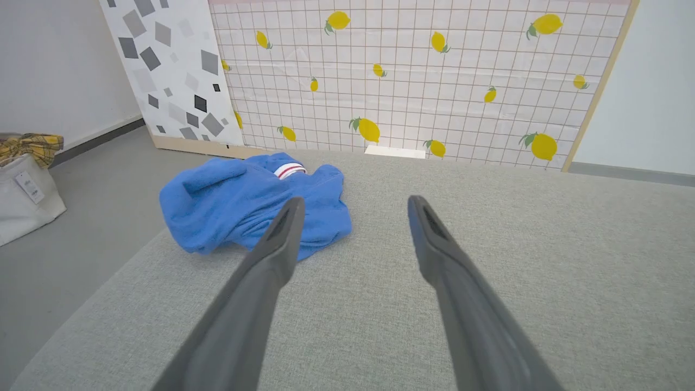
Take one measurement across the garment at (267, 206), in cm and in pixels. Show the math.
Actual size: about 19.8 cm
Opposite edges: (160, 206), (346, 206)
Size in pixels = 346 - 160 = 186 px
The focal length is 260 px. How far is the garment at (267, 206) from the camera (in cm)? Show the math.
Depth = focal length * actual size / size in pixels = 260 * 19.8 / 186 = 27.7 cm
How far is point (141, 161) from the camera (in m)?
1.35
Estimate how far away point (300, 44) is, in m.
0.90
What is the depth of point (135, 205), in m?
1.04
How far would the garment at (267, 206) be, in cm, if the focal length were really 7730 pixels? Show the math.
Depth = focal length * actual size / size in pixels = 7730 * 19.8 / 186 = 822.9 cm
